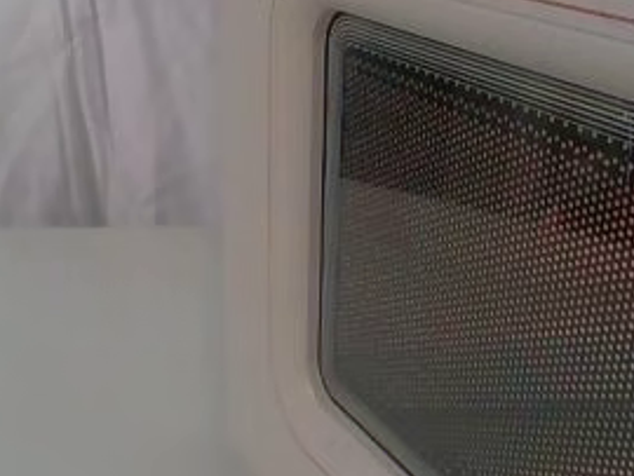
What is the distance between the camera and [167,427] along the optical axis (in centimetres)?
42.5

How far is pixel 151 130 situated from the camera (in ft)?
2.282

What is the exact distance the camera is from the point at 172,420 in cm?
42.9

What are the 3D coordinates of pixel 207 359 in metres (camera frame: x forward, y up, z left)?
(0.478, -0.062, 0.055)

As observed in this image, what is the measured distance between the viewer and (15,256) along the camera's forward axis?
1.952 feet

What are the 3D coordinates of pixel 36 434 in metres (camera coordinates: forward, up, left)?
(0.420, -0.088, 0.125)

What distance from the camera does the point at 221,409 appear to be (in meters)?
0.436

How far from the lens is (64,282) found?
0.559m

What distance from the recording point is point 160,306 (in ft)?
1.749

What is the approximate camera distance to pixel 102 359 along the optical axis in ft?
1.572

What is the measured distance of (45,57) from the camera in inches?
26.33
